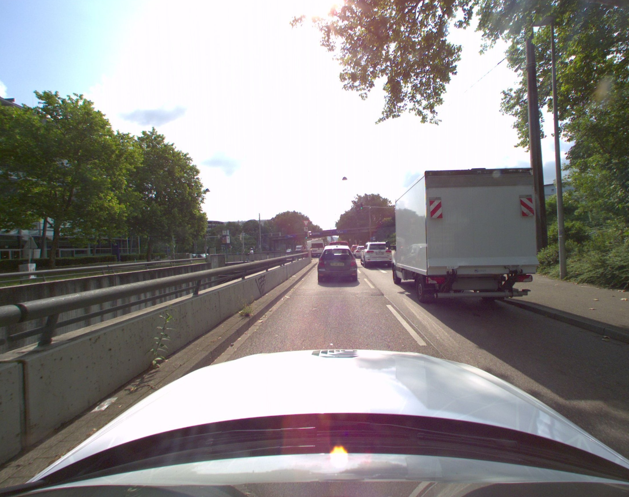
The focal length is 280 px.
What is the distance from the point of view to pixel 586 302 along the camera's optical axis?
5797mm

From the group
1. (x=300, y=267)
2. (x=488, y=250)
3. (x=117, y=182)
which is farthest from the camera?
(x=117, y=182)

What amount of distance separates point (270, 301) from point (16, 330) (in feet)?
27.6

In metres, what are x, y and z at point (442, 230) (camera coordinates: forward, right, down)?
(6.34, 3.01, -0.42)

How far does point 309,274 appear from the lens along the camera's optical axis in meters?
15.3

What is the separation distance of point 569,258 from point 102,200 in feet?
101

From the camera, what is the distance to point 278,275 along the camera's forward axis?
34.7 feet

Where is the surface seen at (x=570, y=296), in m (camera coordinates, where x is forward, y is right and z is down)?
(6.40, 6.21, 1.15)

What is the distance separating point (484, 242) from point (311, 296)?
498 cm

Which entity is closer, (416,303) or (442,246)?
(442,246)

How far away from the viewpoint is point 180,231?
1430 inches

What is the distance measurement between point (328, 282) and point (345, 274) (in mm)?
975

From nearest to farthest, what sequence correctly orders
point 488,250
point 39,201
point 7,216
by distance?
1. point 488,250
2. point 7,216
3. point 39,201

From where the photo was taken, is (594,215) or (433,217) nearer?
(433,217)

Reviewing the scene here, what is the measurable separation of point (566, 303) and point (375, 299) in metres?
4.30

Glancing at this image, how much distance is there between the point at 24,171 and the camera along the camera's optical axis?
73.1 ft

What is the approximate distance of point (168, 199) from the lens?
36169 mm

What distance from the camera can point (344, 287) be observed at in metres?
10.3

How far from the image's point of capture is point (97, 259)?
39348 mm

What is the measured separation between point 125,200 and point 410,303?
102 feet

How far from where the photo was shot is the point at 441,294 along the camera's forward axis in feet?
21.3

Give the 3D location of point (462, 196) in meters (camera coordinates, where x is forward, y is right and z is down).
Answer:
(6.30, 3.48, -1.20)

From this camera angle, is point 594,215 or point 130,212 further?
point 130,212
